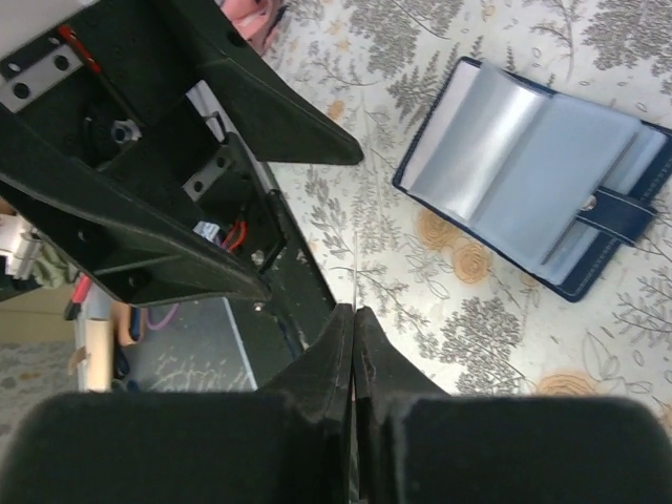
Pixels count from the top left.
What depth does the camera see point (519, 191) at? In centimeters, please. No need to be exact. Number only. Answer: 27
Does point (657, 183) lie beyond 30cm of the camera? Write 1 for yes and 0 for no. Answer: 0
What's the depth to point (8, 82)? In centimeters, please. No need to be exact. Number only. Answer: 17
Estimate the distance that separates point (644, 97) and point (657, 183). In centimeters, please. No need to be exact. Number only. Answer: 5
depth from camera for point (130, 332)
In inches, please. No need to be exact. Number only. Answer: 26
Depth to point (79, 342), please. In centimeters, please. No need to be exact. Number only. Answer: 85
